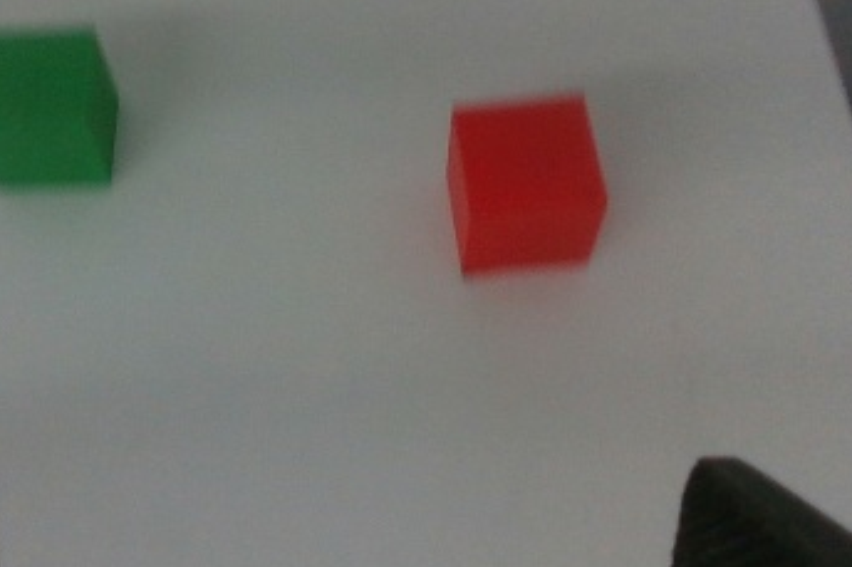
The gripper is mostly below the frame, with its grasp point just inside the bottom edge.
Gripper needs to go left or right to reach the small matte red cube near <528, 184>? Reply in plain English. Horizontally, the small matte red cube near <528, 184> is offset from the gripper to the right.
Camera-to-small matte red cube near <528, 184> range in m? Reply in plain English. Along the camera's viewing axis, the small matte red cube near <528, 184> is 0.407 m out.
